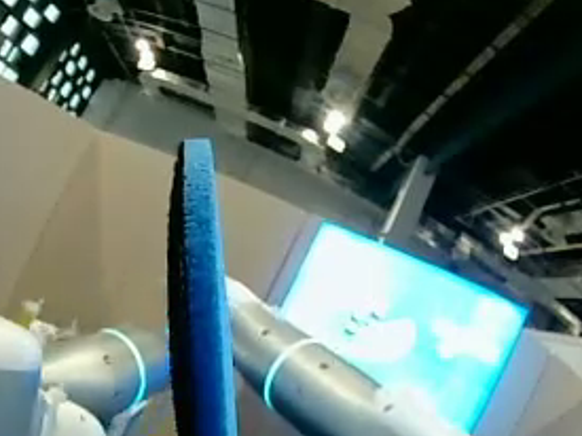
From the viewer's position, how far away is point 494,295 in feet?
5.642

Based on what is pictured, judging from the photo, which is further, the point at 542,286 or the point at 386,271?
the point at 542,286

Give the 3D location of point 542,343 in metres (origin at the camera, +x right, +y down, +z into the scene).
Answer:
(1.529, 0.634, 2.308)

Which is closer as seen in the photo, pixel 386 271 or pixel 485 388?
pixel 485 388

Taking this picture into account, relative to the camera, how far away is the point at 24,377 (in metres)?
0.168

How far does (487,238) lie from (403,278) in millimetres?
6959

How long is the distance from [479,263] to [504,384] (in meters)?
6.344

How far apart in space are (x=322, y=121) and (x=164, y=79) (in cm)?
311.2

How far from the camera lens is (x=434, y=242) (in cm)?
817.6

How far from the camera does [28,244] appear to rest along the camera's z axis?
2485mm

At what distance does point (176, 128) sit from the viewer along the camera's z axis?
8.081 metres

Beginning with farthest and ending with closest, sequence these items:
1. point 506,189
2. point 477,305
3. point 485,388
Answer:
1. point 506,189
2. point 477,305
3. point 485,388

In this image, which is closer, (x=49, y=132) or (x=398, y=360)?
(x=398, y=360)

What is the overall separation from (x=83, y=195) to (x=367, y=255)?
1.742m

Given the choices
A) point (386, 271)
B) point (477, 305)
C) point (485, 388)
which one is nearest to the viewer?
point (485, 388)

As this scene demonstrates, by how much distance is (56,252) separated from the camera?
98.16 inches

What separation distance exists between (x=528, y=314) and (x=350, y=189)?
636.4cm

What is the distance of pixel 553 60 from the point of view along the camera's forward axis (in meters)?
4.302

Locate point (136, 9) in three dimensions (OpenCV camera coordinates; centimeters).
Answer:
(-250.4, -389.2, 708.8)

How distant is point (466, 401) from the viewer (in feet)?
5.295

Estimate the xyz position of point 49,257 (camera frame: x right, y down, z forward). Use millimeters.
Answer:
(-1479, 179, 2488)

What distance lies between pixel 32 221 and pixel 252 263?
1.420m

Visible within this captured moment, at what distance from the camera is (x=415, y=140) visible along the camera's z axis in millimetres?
7396
